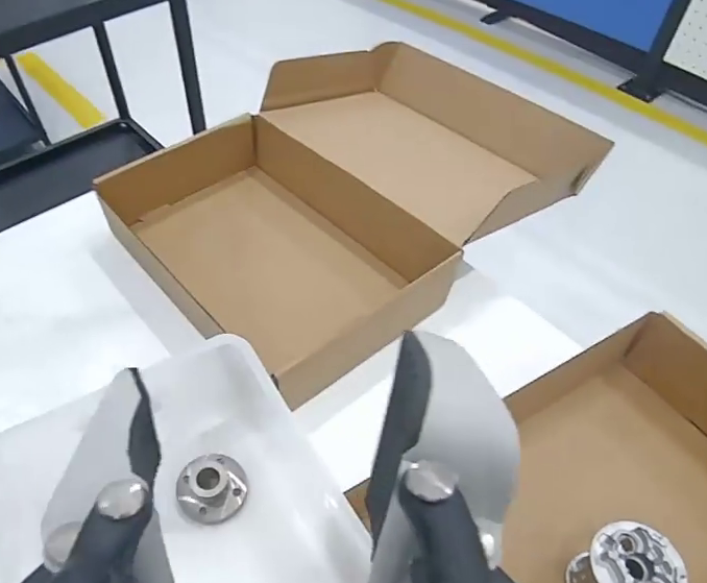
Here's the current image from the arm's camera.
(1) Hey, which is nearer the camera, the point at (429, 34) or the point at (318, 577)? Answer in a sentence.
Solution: In the comparison between the point at (429, 34) and the point at (318, 577), the closer to the camera is the point at (318, 577).
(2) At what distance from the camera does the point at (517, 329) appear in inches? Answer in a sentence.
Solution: The z-distance from the camera to the point at (517, 329) is 19 inches.
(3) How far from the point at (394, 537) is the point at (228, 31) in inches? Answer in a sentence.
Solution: Measured point to point, the point at (228, 31) and the point at (394, 537) are 93 inches apart.
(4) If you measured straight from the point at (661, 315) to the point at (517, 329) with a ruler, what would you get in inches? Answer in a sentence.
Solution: The segment joining the point at (661, 315) and the point at (517, 329) has a length of 4 inches.
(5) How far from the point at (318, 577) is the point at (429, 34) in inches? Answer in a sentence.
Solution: The 3D distance between the point at (429, 34) and the point at (318, 577) comes to 86 inches.
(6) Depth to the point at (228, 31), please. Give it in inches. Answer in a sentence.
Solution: The estimated depth of the point at (228, 31) from the camera is 83 inches.
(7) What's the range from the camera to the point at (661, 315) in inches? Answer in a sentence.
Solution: The range from the camera to the point at (661, 315) is 17 inches.
